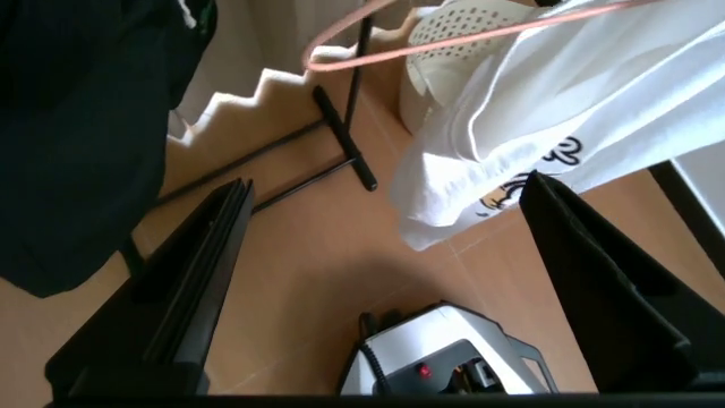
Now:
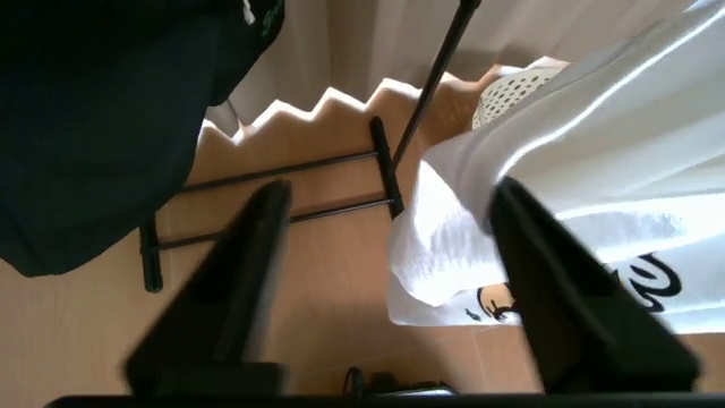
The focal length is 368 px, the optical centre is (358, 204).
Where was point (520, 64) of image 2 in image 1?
[435, 2]
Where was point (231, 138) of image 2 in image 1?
[181, 140]
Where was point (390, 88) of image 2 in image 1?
[322, 55]
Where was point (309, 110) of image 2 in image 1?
[251, 95]
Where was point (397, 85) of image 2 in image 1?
[328, 50]
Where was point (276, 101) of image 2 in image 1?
[217, 94]
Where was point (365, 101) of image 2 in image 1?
[302, 73]
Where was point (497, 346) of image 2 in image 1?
[480, 259]
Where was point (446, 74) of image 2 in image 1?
[374, 29]
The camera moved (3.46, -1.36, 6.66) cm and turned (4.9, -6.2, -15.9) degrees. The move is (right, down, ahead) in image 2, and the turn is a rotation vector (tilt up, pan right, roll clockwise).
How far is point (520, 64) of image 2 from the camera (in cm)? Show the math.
Match in image 1: (435, 2)
Lens distortion: small
Without the rotation = (435, 2) rotated by (-4.9, 6.2, 15.9) degrees = (522, 68)
Parallax in y = 68 - 64 = 4 px, too small to triangulate
Estimated depth ≈ 122.9 cm
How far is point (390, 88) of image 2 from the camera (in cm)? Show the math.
Match in image 1: (322, 55)
Lens distortion: small
Without the rotation = (322, 55) rotated by (-4.9, 6.2, 15.9) degrees = (399, 91)
Parallax in x = 399 - 390 = 9 px, too small to triangulate
Estimated depth ≈ 127.1 cm
